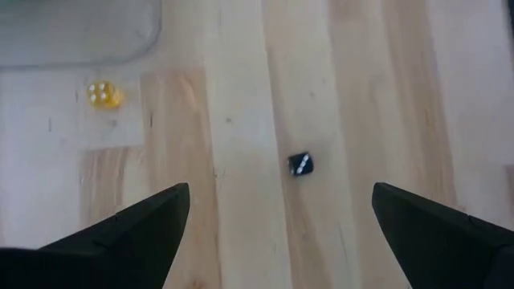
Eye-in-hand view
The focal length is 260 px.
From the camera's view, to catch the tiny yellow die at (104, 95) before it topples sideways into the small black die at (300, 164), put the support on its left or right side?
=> right
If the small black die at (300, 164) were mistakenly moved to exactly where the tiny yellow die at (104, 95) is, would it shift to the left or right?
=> left
